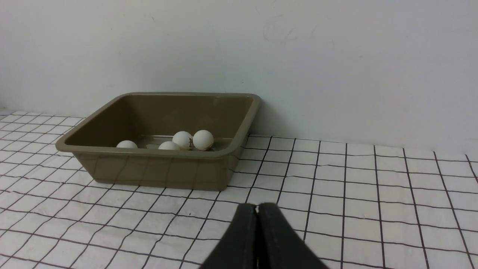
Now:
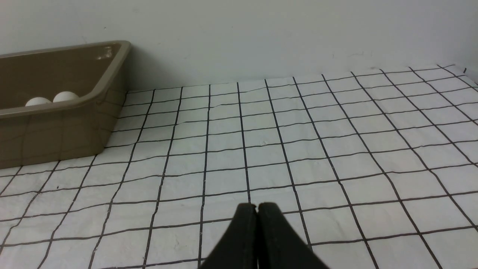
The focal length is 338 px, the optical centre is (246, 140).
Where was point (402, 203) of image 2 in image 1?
out of view
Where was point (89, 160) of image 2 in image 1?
[214, 195]
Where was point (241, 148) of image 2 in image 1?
[341, 215]
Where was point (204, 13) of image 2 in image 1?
[328, 82]
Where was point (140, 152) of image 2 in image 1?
[254, 198]
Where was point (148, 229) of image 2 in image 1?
out of view
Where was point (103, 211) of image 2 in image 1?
hidden
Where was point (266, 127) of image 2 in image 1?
[367, 199]
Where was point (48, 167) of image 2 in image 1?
[184, 194]
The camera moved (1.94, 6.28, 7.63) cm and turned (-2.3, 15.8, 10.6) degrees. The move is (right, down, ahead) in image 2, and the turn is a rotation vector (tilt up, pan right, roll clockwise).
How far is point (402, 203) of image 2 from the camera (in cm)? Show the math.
In image 1: out of view, so can't triangulate
Estimated depth ≈ 32.1 cm
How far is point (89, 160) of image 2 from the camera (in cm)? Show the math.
In image 1: (214, 195)
Lens distortion: small
With the camera's turn undone = (214, 195) rotated by (2.3, -15.8, -10.6) degrees = (126, 198)
Shift in y = 198 − 160 = 38 px
Pixels from centre = 198 − 140 = 58 px
Depth = (focal length × move down − pixels from centre × move ahead) / shift = (338 × 6.28 − 58 × 7.63) / 38 = (2122.64 − 442.54) / 38 = 1680.1 / 38 = 44.2 cm
